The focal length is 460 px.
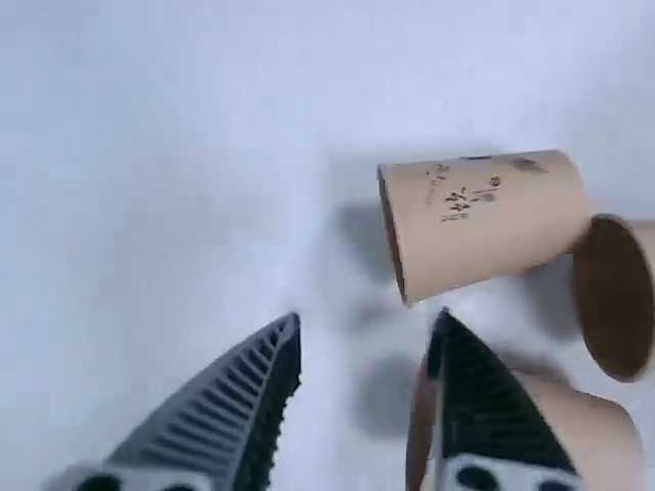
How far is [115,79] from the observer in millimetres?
343

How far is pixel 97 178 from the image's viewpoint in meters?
0.329

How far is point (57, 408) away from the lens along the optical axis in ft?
0.995

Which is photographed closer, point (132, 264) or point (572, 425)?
point (572, 425)

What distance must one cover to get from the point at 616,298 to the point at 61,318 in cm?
33.0

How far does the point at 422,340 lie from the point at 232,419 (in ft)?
0.621

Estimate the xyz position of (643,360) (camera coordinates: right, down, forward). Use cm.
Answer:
(12.8, 4.6, 18.7)

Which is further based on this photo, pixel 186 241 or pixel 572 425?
pixel 186 241

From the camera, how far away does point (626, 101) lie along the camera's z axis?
26.4 centimetres

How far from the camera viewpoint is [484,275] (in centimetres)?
22.0

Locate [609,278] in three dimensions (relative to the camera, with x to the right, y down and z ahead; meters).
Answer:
(0.135, 0.015, 0.222)

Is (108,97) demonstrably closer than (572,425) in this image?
No

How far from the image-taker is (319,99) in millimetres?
304

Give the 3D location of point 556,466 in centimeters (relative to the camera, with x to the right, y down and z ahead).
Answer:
(3.8, 3.7, 7.7)

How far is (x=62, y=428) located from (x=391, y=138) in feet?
0.923

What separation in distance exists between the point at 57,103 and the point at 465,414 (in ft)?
1.228

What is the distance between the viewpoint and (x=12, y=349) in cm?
31.8

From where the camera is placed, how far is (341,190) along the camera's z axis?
11.38 inches

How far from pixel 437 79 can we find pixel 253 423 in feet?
0.844

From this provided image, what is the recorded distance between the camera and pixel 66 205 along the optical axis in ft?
1.082

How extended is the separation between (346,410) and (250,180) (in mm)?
156
